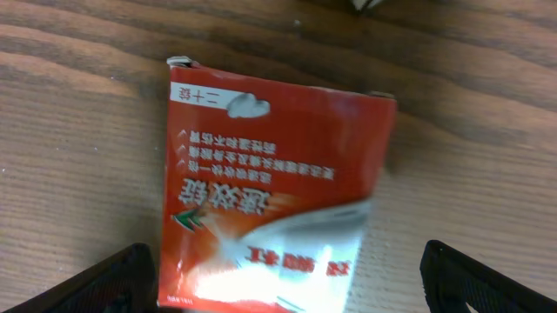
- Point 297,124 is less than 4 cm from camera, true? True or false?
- False
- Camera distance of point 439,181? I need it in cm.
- About 12.4 cm from the camera.
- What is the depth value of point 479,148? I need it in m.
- About 0.120 m from the camera.
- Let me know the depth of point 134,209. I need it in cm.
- It's roughly 13.1 cm from the lens.
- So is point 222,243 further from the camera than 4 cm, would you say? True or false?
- True
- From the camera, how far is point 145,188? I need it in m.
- Roughly 0.129 m from the viewpoint.
